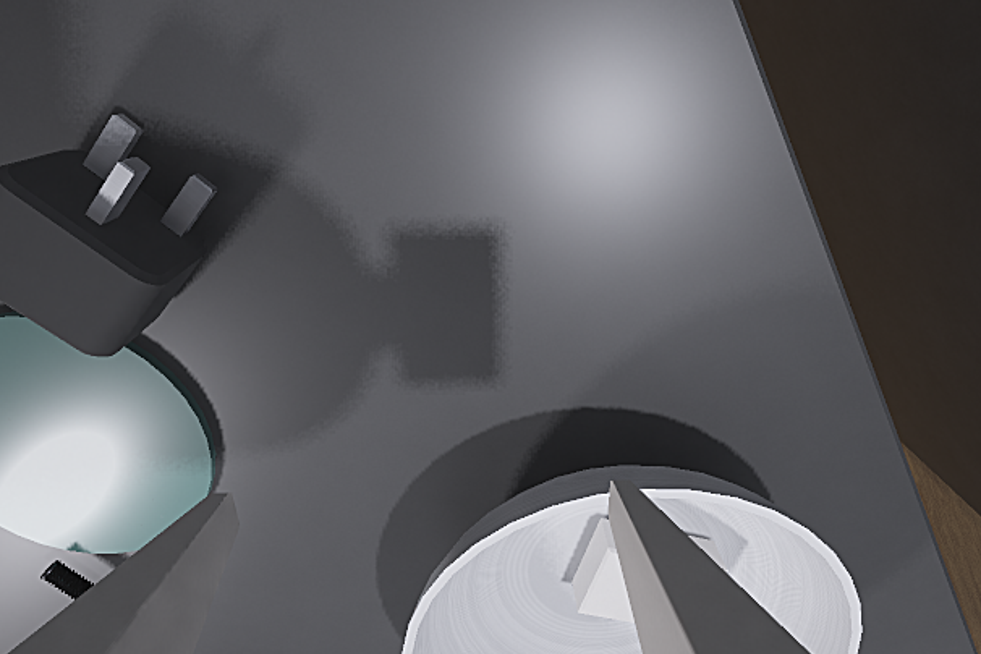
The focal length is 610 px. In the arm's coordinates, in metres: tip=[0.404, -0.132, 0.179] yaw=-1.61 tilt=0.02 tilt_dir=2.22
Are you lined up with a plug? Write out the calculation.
Plug: pixel (86, 243)
Spot straight below the gripper: (444, 320)
Offset right in the picture ≈ -0.079 m
Offset up in the picture ≈ 0.037 m
Picture right, in the arm's axes = (cos(yaw), sin(yaw)) = (cos(-1.61), sin(-1.61)) = (-0.039, -0.999)
Picture up, in the arm's axes = (-sin(yaw), cos(yaw)) = (0.999, -0.039)
Move = offset right · picture right + offset up · picture up = -0.079 · (-0.039, -0.999) + 0.037 · (0.999, -0.039) = (0.040, 0.077) m
Target = tip + move = (0.404, -0.132) + (0.040, 0.077) = (0.444, -0.055) m
Length of the move = √(0.040² + 0.077²) = 0.087 m
Lined up (within 0.02 m)? 0.087 ≥ 0.02, so no
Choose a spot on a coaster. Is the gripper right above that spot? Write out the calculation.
Coaster: pixel (80, 439)
Spot straight below the gripper: (444, 320)
Offset right in the picture ≈ -0.123 m
Offset up in the picture ≈ -0.039 m
Picture right, in the arm's axes = (cos(yaw), sin(yaw)) = (cos(-1.61), sin(-1.61)) = (-0.039, -0.999)
Picture up, in the arm's axes = (-sin(yaw), cos(yaw)) = (0.999, -0.039)
Move = offset right · picture right + offset up · picture up = -0.123 · (-0.039, -0.999) + (-0.039) · (0.999, -0.039) = (-0.034, 0.124) m
Target = tip + move = (0.404, -0.132) + (-0.034, 0.124) = (0.370, -0.008) m
Length of the move = √((-0.034)² + 0.124²) = 0.129 m
Lined up (within 0.02 m)? 0.129 ≥ 0.02, so no
